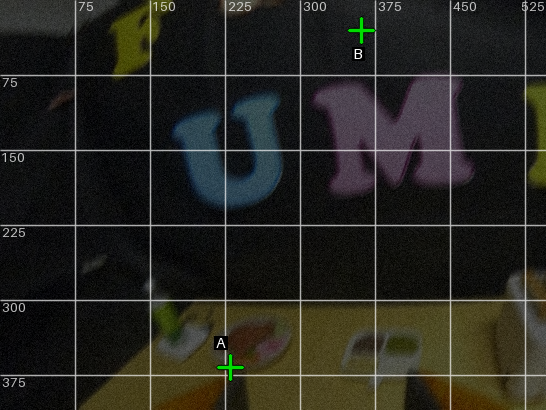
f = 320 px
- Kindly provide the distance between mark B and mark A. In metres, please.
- 0.968 metres.
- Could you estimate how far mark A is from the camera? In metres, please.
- 0.651 metres.
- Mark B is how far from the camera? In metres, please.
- 0.668 metres.
